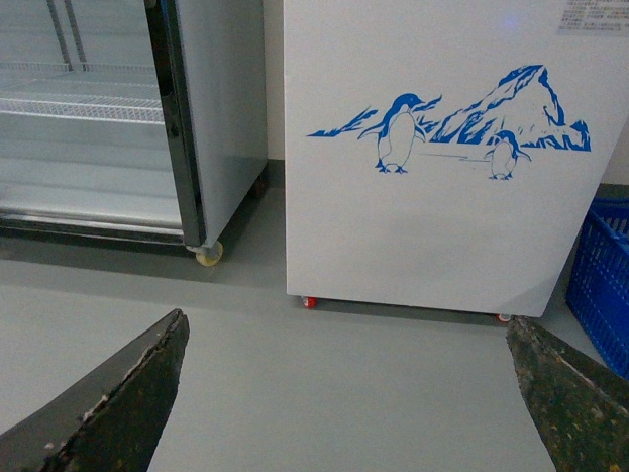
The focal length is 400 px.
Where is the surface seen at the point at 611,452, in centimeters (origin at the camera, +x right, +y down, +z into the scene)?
(5.2, 3.8, 6.9)

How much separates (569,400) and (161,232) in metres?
0.880

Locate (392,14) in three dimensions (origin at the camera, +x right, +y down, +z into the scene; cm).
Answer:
(10.5, -29.9, 54.7)

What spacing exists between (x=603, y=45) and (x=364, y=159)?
1.141 ft

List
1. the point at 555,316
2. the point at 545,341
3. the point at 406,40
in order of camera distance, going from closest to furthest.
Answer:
the point at 545,341 → the point at 406,40 → the point at 555,316

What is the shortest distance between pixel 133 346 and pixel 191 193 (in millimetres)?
708

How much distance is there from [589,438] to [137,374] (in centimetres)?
8.5

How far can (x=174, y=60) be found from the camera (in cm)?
63.6

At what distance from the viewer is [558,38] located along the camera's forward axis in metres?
0.538

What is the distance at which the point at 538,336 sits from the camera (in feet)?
0.291

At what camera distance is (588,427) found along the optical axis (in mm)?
74

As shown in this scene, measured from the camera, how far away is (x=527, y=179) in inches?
25.20

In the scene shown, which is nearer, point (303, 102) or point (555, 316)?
point (303, 102)

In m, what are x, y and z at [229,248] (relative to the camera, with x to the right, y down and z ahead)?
(-0.222, 0.032, 1.055)

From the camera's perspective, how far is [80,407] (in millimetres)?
65

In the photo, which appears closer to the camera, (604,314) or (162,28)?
(162,28)

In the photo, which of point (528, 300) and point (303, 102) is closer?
point (303, 102)

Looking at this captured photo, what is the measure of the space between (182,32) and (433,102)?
0.403 metres

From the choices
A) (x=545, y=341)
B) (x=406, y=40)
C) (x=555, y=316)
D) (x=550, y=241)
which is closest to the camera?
(x=545, y=341)

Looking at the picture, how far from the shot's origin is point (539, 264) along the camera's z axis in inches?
28.52

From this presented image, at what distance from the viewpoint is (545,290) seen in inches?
29.74

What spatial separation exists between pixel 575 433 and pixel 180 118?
0.709 metres

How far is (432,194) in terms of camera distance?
67.3 centimetres
